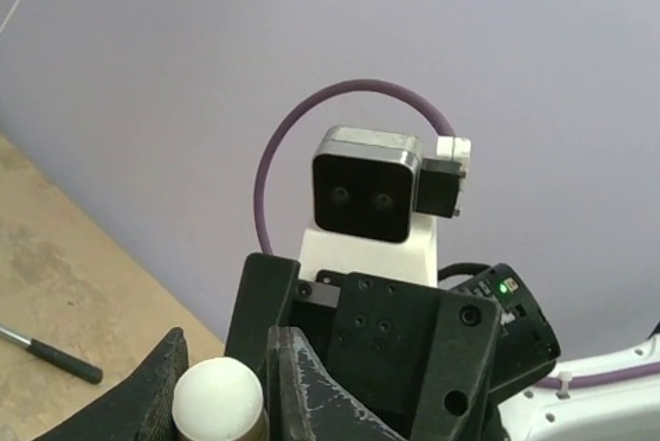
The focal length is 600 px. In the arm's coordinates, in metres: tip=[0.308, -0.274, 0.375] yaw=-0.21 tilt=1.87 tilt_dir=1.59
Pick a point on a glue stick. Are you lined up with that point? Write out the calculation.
Glue stick: at (220, 416)
Going straight down, the gripper lands: below the picture
Offset right in the picture ≈ -0.006 m
Offset up in the picture ≈ -0.035 m (measured in the arm's xy plane; from this camera angle, the point appears above the landing spot)
Picture right, in the arm's axes = (cos(yaw), sin(yaw)) = (cos(-0.21), sin(-0.21)) = (0.978, -0.208)
Picture up, in the arm's axes = (-sin(yaw), cos(yaw)) = (0.208, 0.978)
Move = offset right × picture right + offset up × picture up = -0.006 × (0.978, -0.208) + (-0.035) × (0.208, 0.978) = (-0.013, -0.033) m
Goal = tip + move = (0.308, -0.274) + (-0.013, -0.033) = (0.295, -0.307) m
Length of the move = √((-0.013)² + (-0.033)²) = 0.035 m
Lined up (within 0.02 m)? 0.035 ≥ 0.02, so no
